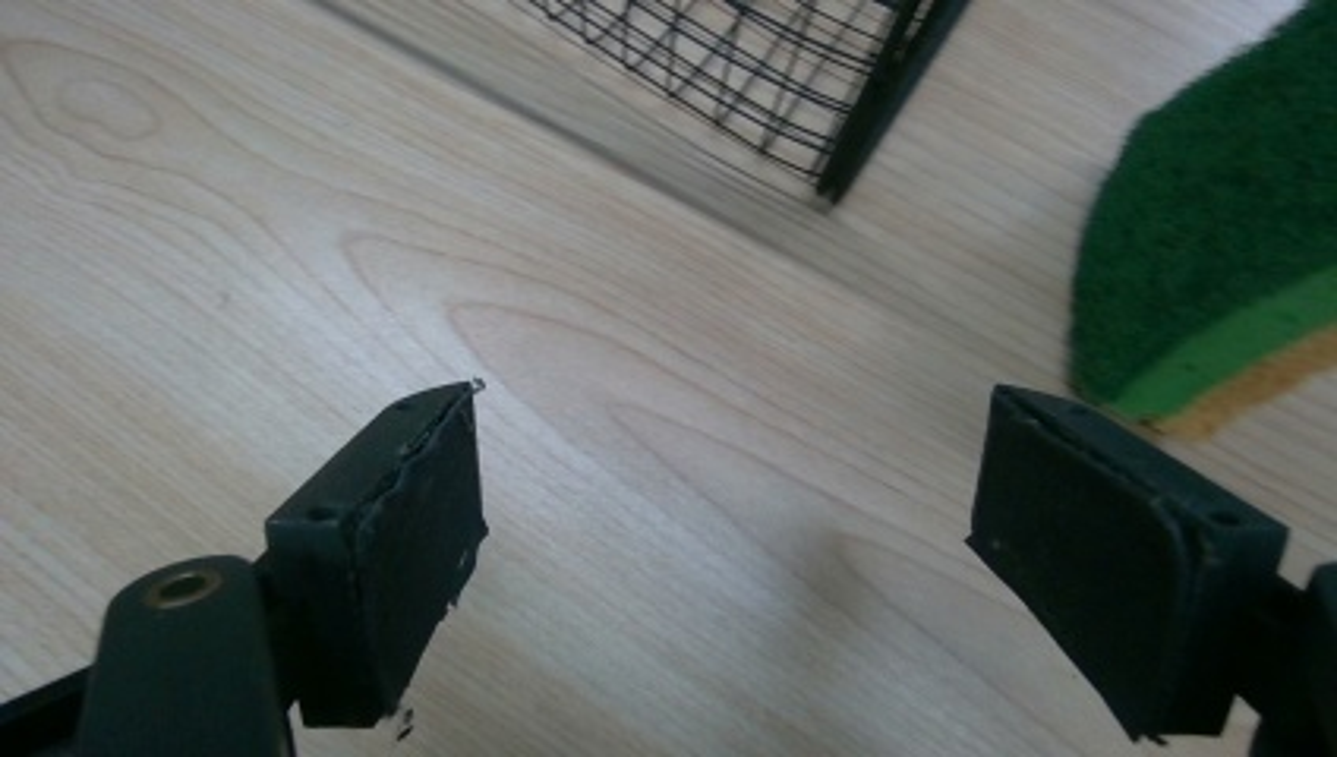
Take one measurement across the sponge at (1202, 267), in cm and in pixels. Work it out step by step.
True size ≈ 7.3 cm
Endpoints: (1202, 80), (1202, 433)
Size in pixels = 433 - 80 = 353 px
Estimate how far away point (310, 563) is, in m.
0.061
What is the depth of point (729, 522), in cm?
13.1
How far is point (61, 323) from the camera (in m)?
0.135
